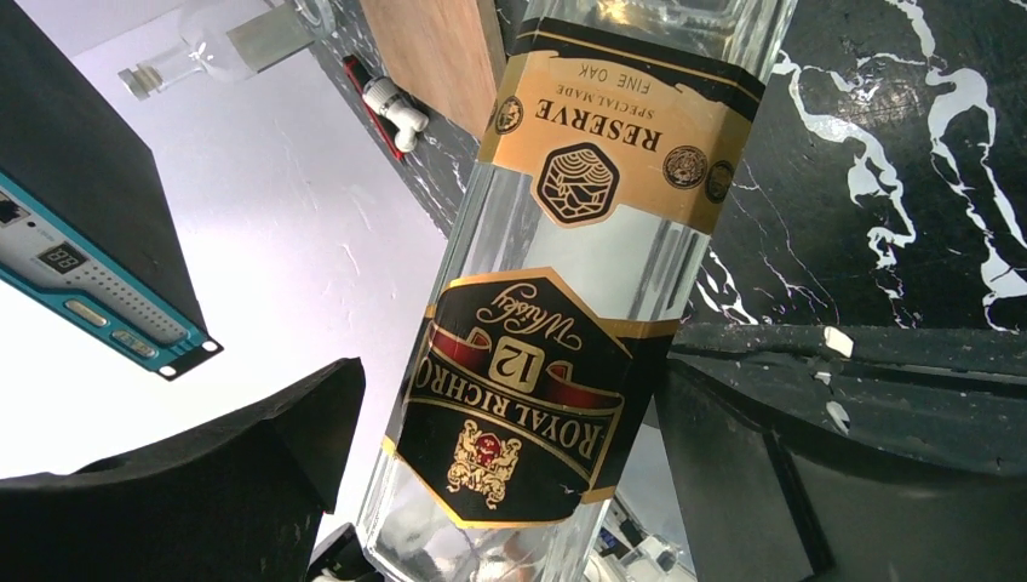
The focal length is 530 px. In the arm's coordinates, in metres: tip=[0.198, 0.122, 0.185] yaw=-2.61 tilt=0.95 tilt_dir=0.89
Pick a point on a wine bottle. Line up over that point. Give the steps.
Wine bottle: at (569, 302)
Spot straight below the gripper: (878, 84)
Offset right in the image ~ 0.007 m, after correcting for the viewing angle (in raw pixels, the point is left of the landing spot)
Offset up in the image ~ 0.040 m, after correcting for the viewing angle (in raw pixels, the point is below the landing spot)
Image right, in the arm's axes = (cos(yaw), sin(yaw)) = (cos(-2.61), sin(-2.61)) = (-0.862, -0.507)
Image up, in the arm's axes = (-sin(yaw), cos(yaw)) = (0.507, -0.862)
Move = offset right * image right + offset up * image up = 0.007 * (-0.862, -0.507) + 0.040 * (0.507, -0.862) = (0.014, -0.038) m
Goal = tip + move = (0.198, 0.122) + (0.014, -0.038) = (0.212, 0.084) m
Distance to move = sqrt(0.014**2 + (-0.038)**2) = 0.040 m
Lined up to begin with (within 0.02 m)? 0.040 >= 0.02, so no
